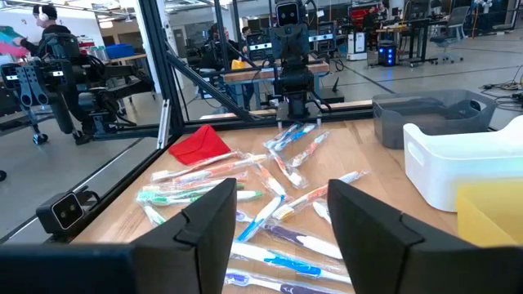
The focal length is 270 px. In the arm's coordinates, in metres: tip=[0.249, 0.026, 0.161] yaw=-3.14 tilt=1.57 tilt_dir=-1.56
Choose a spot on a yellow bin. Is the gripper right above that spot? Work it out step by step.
Yellow bin: pixel (489, 200)
Going straight down, the gripper lands: below the picture
Gap right in the picture ≈ 0.221 m
Gap up in the picture ≈ 0.151 m
Picture right, in the arm's axes = (cos(yaw), sin(yaw)) = (cos(-3.14), sin(-3.14)) = (-1.000, -0.002)
Picture up, in the arm's axes = (-sin(yaw), cos(yaw)) = (0.002, -1.000)
Move = gap right * picture right + gap up * picture up = 0.221 * (-1.000, -0.002) + 0.151 * (0.002, -1.000) = (-0.221, -0.151) m
Goal = tip + move = (0.249, 0.026) + (-0.221, -0.151) = (0.028, -0.125) m
Length of the move = sqrt((-0.221)^2 + (-0.151)^2) = 0.268 m
Lined up (within 0.02 m)? 0.268 >= 0.02, so no
